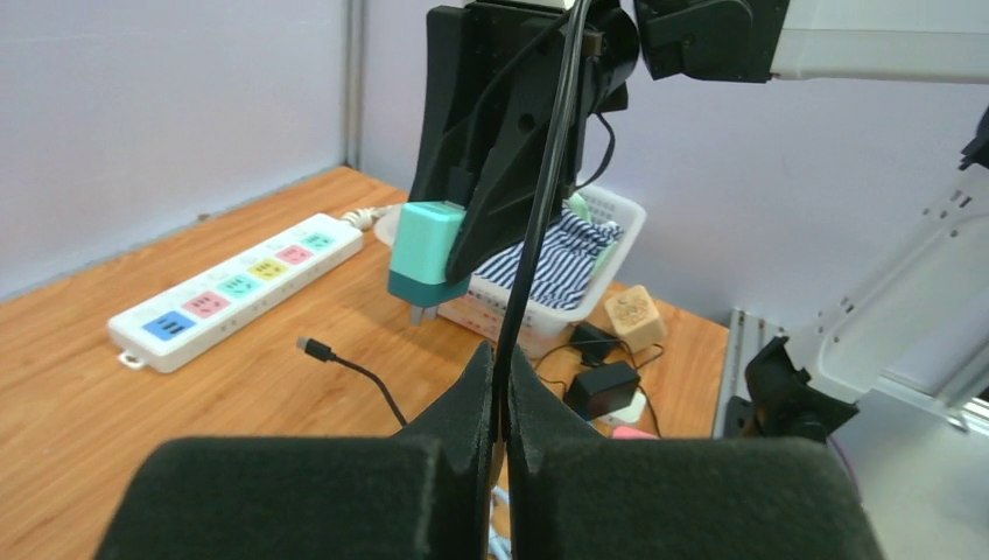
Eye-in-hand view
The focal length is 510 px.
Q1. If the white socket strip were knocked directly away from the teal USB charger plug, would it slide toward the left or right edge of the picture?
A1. left

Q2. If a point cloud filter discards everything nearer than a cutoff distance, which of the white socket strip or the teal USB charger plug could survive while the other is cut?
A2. the white socket strip

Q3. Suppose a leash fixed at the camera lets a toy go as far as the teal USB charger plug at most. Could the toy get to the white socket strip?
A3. no

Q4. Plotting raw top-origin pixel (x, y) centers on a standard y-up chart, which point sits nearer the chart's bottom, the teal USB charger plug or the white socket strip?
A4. the teal USB charger plug

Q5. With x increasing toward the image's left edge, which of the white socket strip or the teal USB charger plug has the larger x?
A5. the white socket strip

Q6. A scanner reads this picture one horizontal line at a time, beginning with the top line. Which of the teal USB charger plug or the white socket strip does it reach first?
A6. the teal USB charger plug

